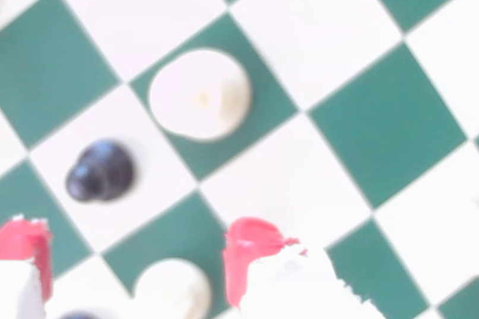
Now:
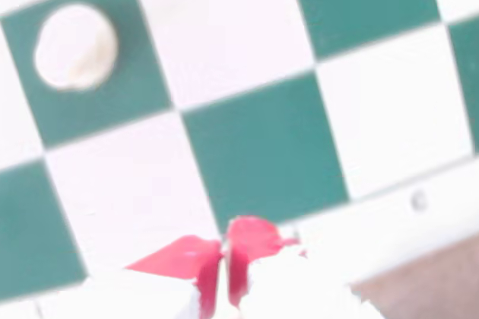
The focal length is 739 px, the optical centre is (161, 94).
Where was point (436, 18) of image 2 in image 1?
[429, 304]
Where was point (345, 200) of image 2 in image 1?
out of view
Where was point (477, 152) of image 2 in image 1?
out of view
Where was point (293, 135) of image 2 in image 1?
out of view
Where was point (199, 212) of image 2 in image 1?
out of view
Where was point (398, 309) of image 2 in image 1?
out of view
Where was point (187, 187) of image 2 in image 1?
out of view
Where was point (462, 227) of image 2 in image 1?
out of view
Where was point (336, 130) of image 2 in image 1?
out of view
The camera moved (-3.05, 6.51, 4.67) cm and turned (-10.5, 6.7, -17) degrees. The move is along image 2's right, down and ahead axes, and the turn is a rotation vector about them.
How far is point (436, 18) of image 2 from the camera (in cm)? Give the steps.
In image 1: (429, 304)
Lens distortion: too large to triangulate
Estimated depth ≈ 18.1 cm
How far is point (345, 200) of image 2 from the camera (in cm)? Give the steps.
In image 1: out of view, so can't triangulate
Estimated depth ≈ 19.1 cm
